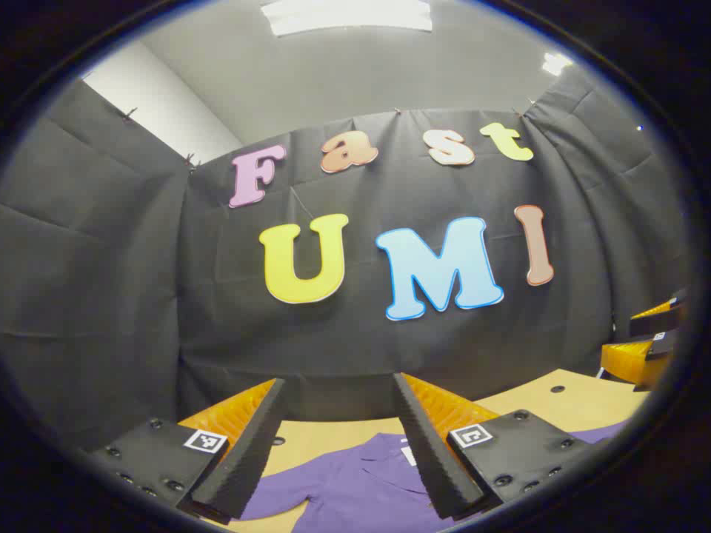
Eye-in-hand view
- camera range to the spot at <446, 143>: 86 cm
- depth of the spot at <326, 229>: 89 cm
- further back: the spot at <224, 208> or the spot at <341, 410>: the spot at <224, 208>
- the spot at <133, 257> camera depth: 75 cm
